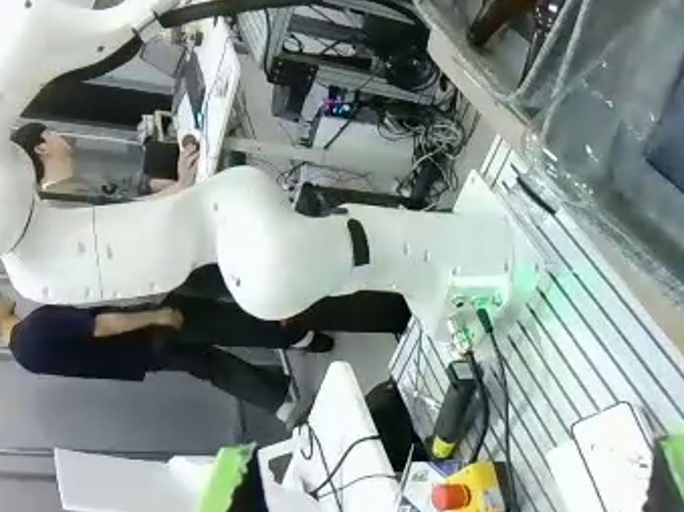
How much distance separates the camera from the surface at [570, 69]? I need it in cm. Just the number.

53.7

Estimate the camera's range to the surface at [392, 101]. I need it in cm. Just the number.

233.6

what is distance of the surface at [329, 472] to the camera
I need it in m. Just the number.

1.189

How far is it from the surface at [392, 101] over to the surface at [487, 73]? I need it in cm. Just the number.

166.5

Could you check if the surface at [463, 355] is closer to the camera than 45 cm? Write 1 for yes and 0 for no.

0

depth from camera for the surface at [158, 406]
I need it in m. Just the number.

3.613

